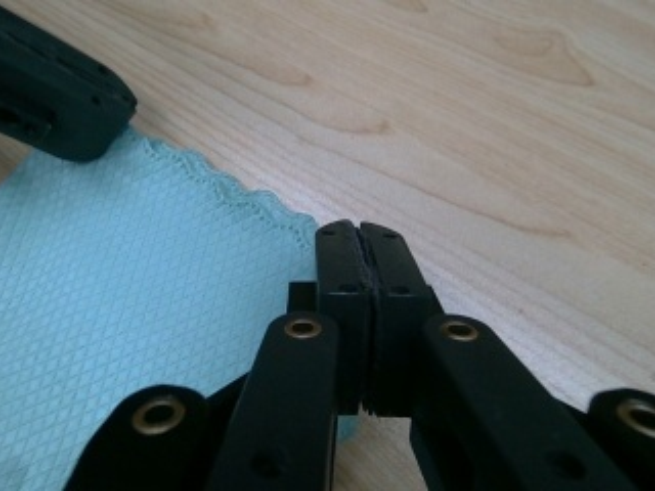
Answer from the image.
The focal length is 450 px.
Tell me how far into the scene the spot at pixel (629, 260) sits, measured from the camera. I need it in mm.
131 millimetres
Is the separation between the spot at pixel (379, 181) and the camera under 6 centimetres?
no
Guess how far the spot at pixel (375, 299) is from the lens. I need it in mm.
78 millimetres
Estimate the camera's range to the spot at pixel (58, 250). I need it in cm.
12.8 centimetres
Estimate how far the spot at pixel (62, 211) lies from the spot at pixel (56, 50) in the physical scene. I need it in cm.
4.6 centimetres
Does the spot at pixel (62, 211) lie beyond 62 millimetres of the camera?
yes
